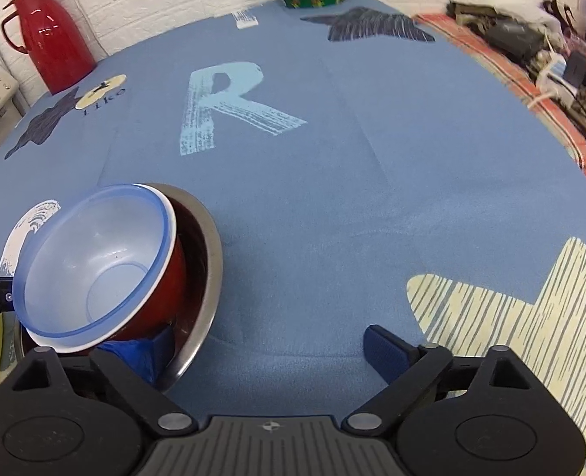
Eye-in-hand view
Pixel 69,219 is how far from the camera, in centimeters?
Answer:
That's 14.9 centimeters.
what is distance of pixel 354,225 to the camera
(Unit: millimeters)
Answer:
Maybe 198 millimeters.
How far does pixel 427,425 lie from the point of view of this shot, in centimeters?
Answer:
It's about 5.1 centimeters away.
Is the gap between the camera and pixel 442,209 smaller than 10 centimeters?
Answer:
nope
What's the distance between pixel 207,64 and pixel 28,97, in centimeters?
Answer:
Close to 69.2 centimeters.
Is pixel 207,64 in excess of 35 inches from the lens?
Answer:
nope
